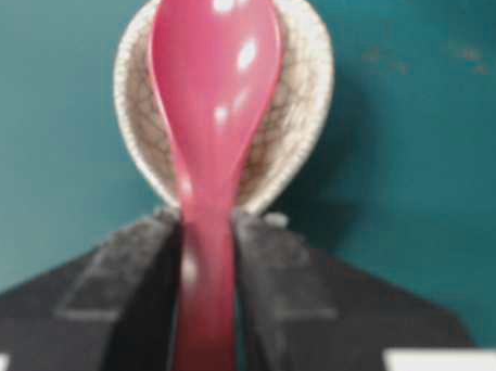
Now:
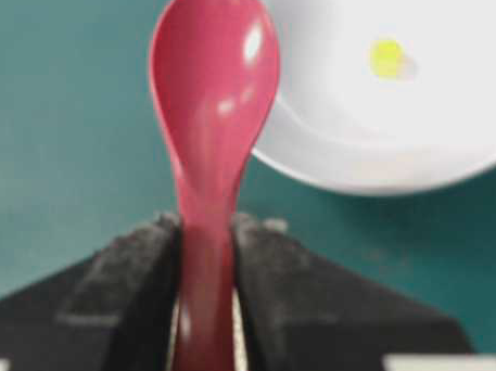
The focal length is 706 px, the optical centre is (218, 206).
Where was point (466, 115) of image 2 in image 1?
out of view
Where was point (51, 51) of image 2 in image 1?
out of view
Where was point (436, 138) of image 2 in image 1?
out of view
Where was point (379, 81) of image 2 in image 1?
out of view
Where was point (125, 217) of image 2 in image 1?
[129, 9]
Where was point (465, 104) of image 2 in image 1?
out of view
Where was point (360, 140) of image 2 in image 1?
out of view
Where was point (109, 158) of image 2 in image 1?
out of view
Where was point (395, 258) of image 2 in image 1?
out of view
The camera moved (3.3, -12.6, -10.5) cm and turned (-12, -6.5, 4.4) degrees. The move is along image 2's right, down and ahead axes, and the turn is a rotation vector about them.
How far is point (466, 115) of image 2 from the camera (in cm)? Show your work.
In image 1: out of view, so can't triangulate
Estimated depth ~ 29.8 cm
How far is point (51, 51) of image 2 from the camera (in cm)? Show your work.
In image 1: out of view, so can't triangulate
Estimated depth ~ 38.0 cm
